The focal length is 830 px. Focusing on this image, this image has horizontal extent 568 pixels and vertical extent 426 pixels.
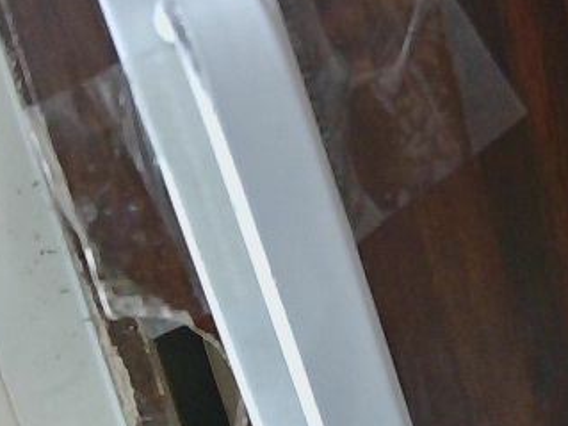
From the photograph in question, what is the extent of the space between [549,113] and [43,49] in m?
0.148

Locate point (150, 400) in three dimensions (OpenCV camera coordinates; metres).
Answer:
(-0.040, 0.056, 0.249)

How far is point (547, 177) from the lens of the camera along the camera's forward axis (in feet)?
0.832

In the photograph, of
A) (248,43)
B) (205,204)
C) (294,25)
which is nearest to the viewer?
(248,43)

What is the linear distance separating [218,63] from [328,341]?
49mm

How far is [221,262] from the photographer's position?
159 mm

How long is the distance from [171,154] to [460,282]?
0.420 ft

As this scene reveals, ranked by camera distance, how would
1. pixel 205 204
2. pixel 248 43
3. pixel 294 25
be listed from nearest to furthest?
pixel 248 43, pixel 205 204, pixel 294 25

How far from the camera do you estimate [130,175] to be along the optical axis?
0.239m

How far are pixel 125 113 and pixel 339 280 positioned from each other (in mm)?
117

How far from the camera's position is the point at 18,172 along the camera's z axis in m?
0.241

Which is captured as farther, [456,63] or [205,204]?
[456,63]

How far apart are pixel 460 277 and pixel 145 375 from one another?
0.100 meters

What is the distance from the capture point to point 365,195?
0.819ft

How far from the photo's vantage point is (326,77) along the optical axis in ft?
0.803

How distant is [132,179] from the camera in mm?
239

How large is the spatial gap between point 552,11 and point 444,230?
73mm

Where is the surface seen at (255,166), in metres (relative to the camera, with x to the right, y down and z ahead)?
(-0.005, -0.007, 0.136)

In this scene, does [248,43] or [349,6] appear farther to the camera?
[349,6]

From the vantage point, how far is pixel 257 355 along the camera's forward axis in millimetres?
161

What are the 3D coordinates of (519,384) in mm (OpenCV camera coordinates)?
(75, 54, 258)

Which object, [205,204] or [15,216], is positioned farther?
[15,216]

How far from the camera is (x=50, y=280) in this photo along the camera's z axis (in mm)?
247
